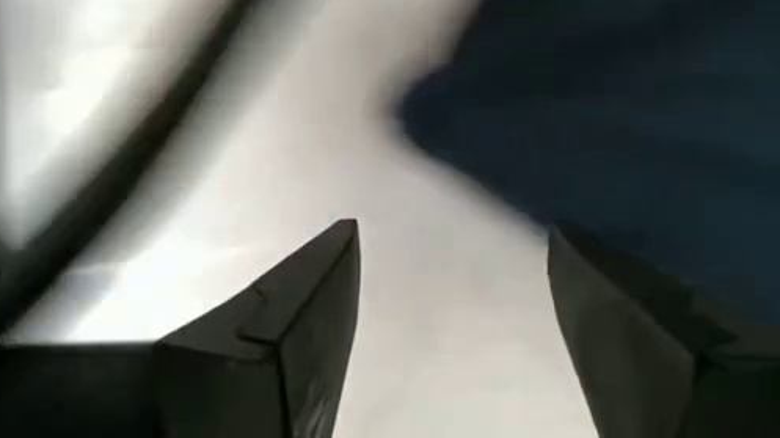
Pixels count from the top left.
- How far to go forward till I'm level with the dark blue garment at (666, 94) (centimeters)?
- 9.5 cm forward.
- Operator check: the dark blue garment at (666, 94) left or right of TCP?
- My answer: right.
